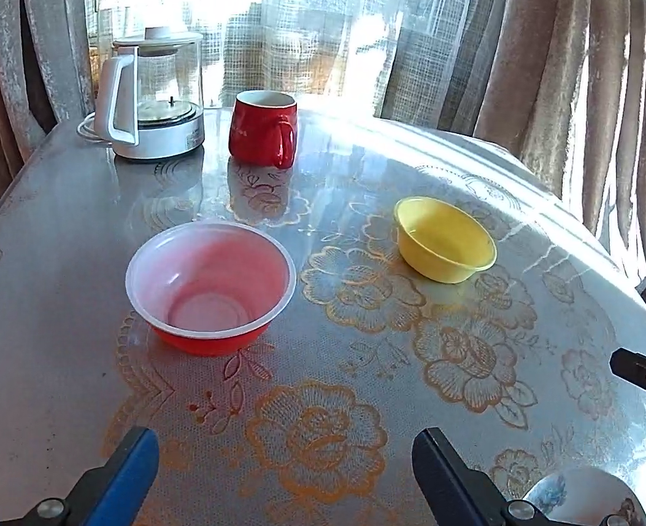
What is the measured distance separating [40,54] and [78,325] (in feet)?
2.309

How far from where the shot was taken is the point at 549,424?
0.863 ft

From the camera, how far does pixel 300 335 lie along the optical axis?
11.17 inches

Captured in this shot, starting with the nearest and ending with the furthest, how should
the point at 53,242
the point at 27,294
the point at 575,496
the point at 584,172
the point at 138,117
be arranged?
the point at 575,496 < the point at 27,294 < the point at 53,242 < the point at 138,117 < the point at 584,172

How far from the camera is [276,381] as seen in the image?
0.813 ft

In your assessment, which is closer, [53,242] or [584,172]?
[53,242]

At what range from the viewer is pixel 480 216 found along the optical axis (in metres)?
0.501

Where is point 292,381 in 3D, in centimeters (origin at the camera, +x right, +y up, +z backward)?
(-2.0, -8.2, -25.1)

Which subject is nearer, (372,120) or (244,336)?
(244,336)

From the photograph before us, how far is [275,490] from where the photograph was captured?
191 mm

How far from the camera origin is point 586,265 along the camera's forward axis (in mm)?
493

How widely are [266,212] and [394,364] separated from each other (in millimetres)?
209

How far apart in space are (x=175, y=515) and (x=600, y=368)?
43.6cm

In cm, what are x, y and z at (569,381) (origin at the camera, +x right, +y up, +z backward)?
(25.1, -10.5, -30.5)

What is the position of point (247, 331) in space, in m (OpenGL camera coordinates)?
(-0.043, -0.039, -0.212)

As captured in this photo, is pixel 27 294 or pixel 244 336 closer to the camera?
pixel 244 336

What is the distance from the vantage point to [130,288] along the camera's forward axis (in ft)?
0.714

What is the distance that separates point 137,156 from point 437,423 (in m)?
0.441

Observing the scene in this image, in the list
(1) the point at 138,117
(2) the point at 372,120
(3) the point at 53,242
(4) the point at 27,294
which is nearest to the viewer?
(4) the point at 27,294

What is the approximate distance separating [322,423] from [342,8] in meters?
0.921

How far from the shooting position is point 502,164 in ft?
2.362

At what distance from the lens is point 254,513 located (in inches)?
6.98

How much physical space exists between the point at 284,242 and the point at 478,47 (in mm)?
889
